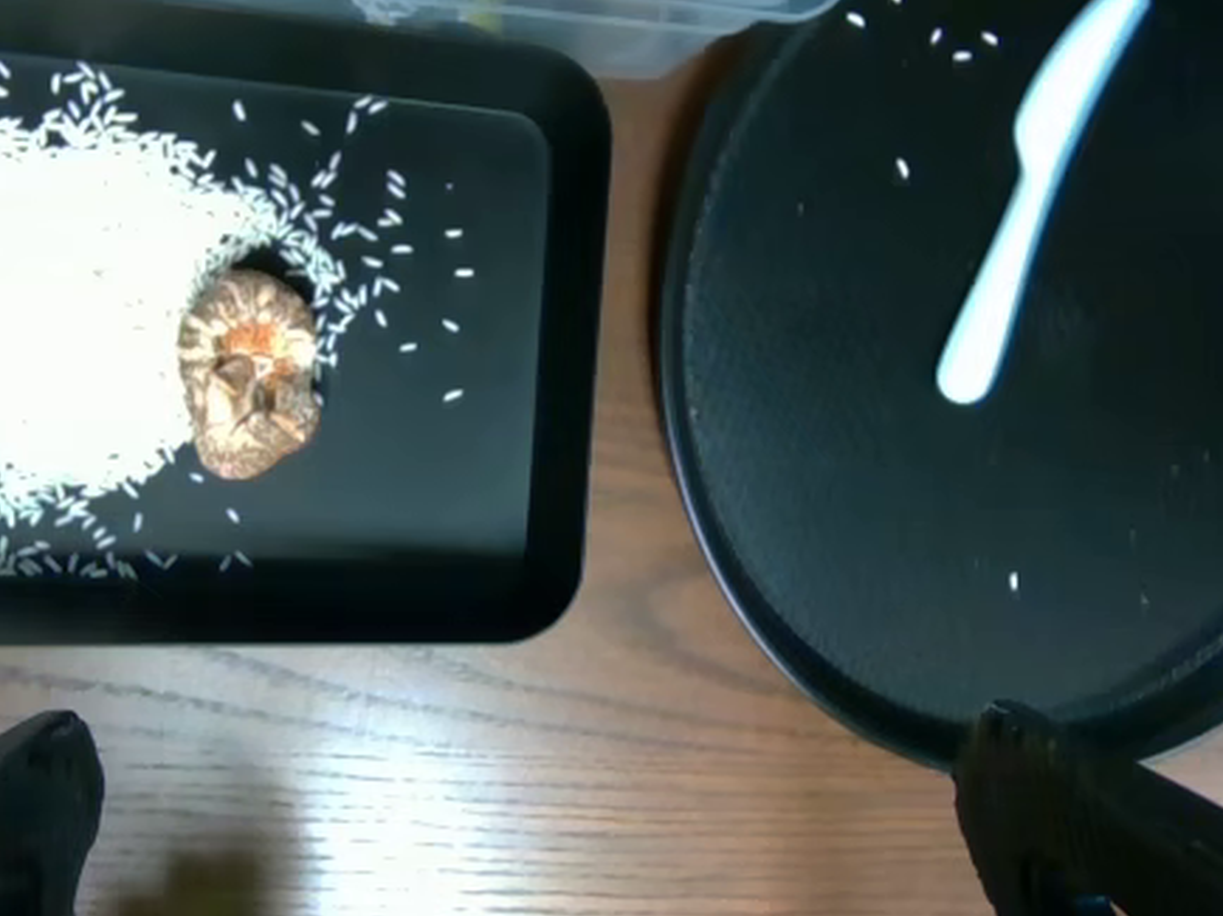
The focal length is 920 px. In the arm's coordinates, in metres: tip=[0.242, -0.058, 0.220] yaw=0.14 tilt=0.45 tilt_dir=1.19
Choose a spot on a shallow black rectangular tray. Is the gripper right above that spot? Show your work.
Shallow black rectangular tray: pixel (415, 525)
Going straight down, the gripper lands at: (377, 482)
Gap right in the image ≈ 0.014 m
Gap up in the image ≈ -0.015 m
Image right, in the arm's axes = (cos(yaw), sin(yaw)) = (cos(0.14), sin(0.14)) = (0.990, 0.140)
Image up, in the arm's axes = (-sin(yaw), cos(yaw)) = (-0.140, 0.990)
Move = gap right × image right + gap up × image up = 0.014 × (0.990, 0.140) + (-0.015) × (-0.140, 0.990) = (0.016, -0.013) m
Target = tip + move = (0.242, -0.058) + (0.016, -0.013) = (0.258, -0.071) m
Length of the move = √(0.016² + (-0.013)²) = 0.021 m
Lined up (within 0.02 m)? 0.021 ≥ 0.02, so no
